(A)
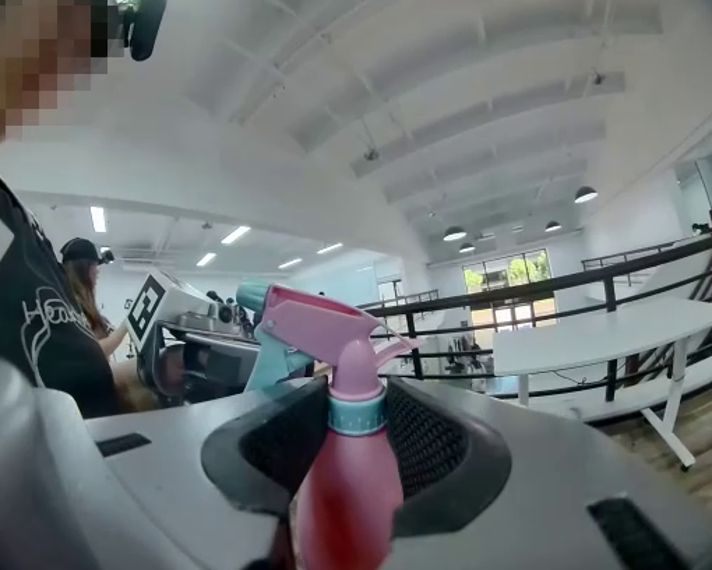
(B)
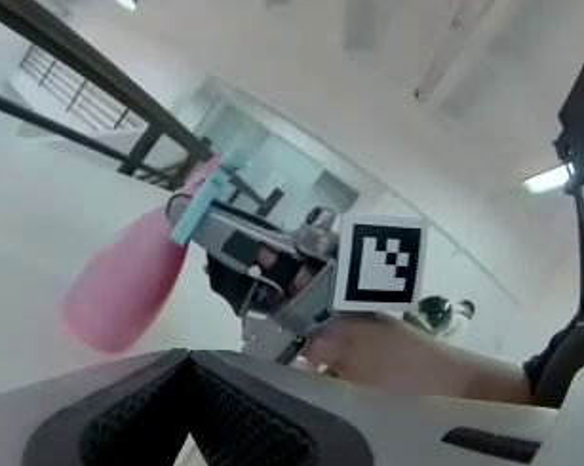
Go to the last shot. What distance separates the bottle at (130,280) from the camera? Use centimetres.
22 cm
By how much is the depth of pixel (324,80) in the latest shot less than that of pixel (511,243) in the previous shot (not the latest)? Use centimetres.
195 cm
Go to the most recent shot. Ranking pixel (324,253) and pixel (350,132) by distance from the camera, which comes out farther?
Pixel (350,132)
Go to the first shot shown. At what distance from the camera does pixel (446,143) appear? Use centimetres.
354 cm
